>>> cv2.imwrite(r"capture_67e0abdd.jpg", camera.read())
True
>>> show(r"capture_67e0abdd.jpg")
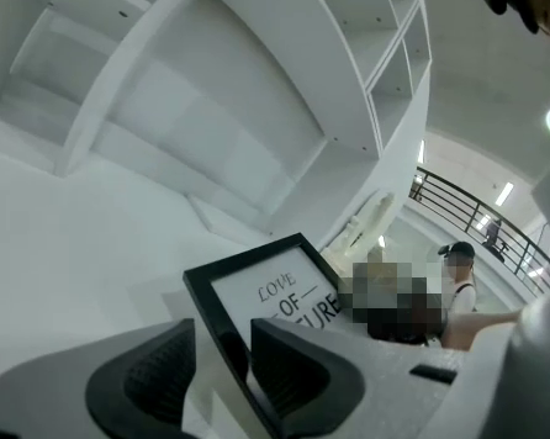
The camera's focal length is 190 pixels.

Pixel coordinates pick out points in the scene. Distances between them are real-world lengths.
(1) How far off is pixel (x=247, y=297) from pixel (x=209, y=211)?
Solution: approx. 37.8 cm
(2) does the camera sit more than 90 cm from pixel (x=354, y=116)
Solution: no
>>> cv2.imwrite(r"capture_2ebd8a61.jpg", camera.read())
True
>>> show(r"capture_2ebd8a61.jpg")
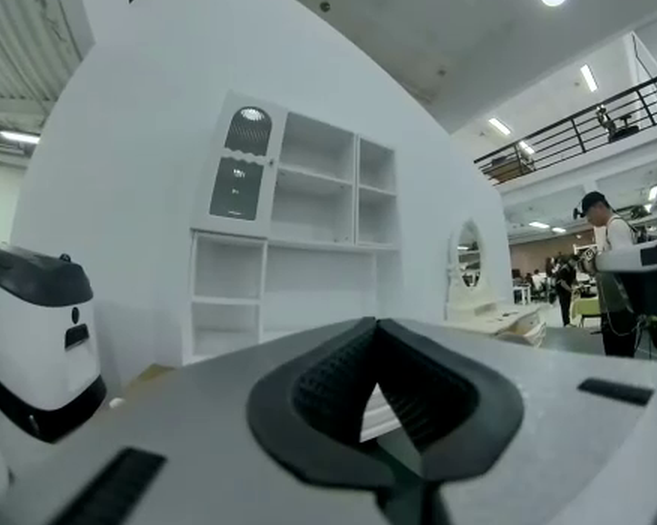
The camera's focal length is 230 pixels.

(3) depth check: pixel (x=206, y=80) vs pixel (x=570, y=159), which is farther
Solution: pixel (x=570, y=159)
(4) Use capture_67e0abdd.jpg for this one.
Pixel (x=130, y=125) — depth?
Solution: approx. 34.9 cm
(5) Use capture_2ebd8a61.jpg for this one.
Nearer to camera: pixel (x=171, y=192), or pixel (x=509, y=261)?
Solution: pixel (x=171, y=192)
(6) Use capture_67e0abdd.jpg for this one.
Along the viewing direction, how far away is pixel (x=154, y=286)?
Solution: approx. 14.5 cm
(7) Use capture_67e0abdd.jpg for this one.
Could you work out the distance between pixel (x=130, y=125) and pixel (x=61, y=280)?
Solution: approx. 44.8 cm
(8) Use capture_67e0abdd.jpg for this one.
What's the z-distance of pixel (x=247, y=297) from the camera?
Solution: approx. 14.1 cm
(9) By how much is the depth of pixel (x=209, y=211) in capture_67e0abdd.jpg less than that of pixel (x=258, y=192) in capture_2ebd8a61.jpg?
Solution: 43.6 cm
